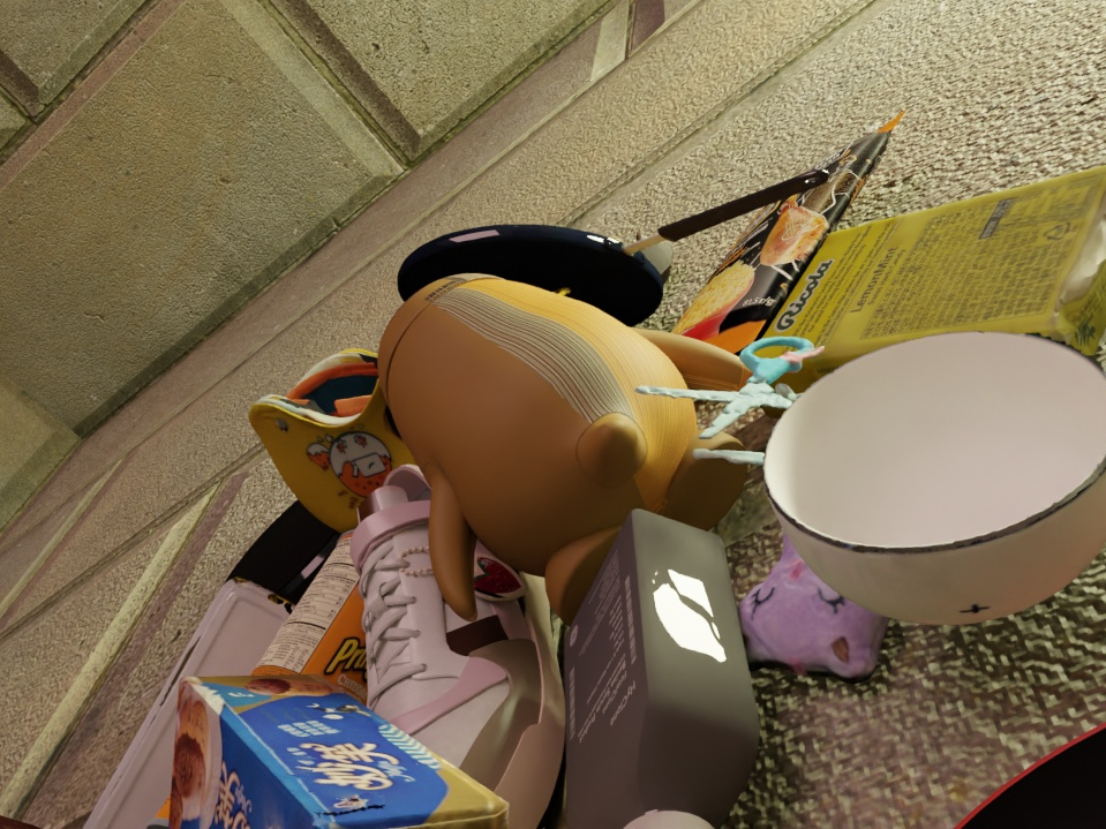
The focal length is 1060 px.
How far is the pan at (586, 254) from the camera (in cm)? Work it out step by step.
Endpoints: (404, 259), (817, 186)
True span ≈ 29.3 cm
Span in the image = √((817 - 404)² + (259 - 186)²) = 419 px
Distance from the camera = focal length × true span / span in the image = 1060 × 29.3 / 419 = 74.1 cm
